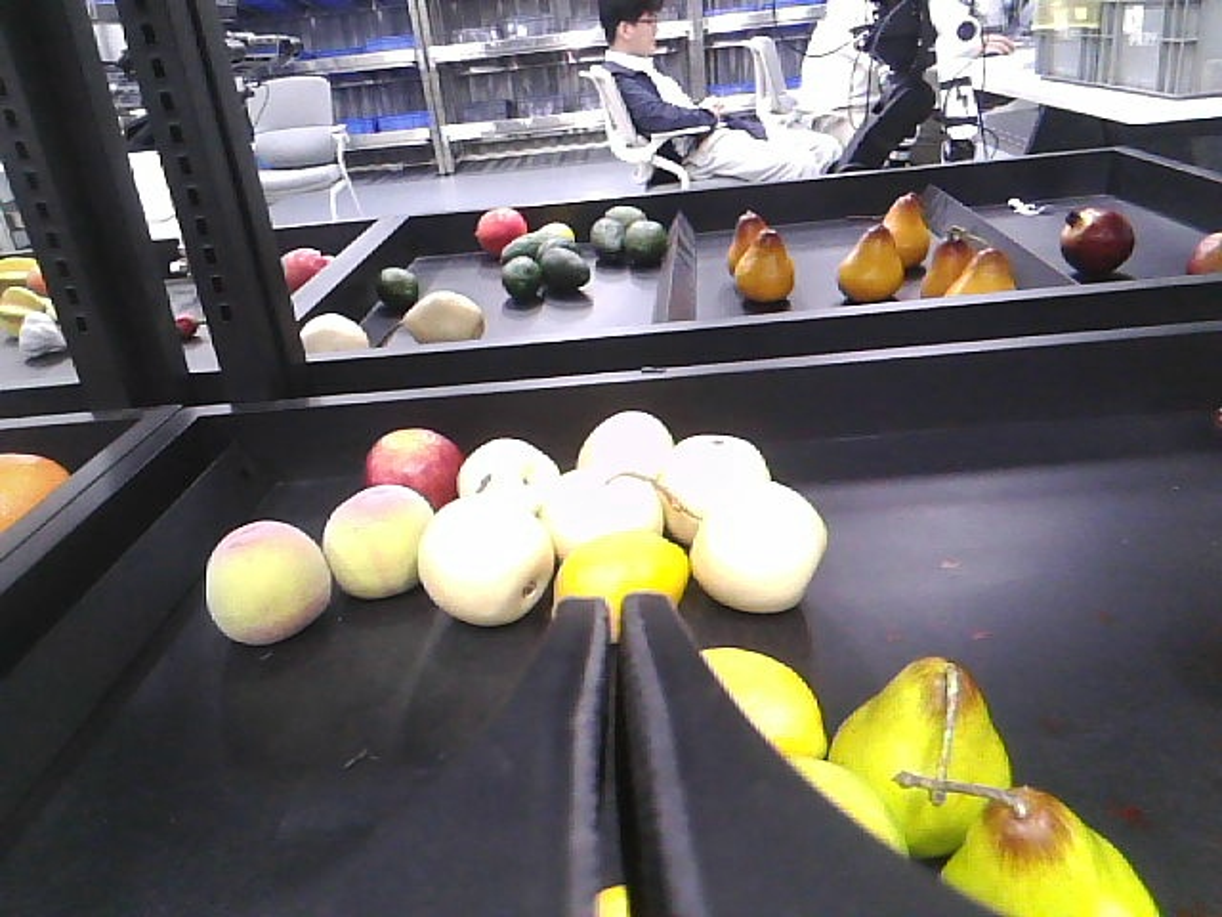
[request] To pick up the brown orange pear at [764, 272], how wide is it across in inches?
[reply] That'd be about 2.6 inches.
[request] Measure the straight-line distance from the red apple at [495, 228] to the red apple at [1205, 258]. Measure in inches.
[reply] About 37.2 inches apart.
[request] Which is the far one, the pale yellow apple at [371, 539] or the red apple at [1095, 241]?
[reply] The red apple lies farther out.
